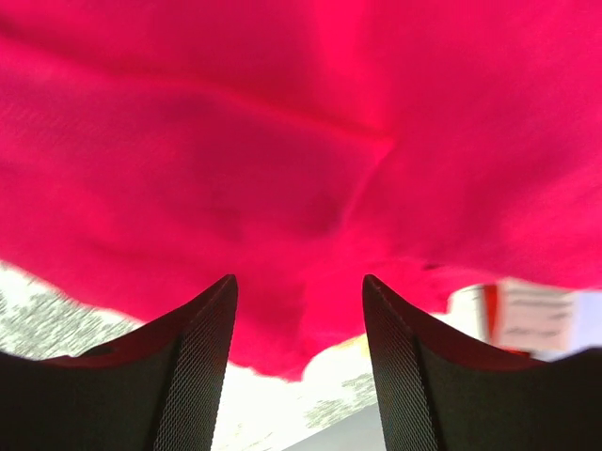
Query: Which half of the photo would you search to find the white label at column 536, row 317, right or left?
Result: right
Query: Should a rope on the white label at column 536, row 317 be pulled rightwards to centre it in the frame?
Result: no
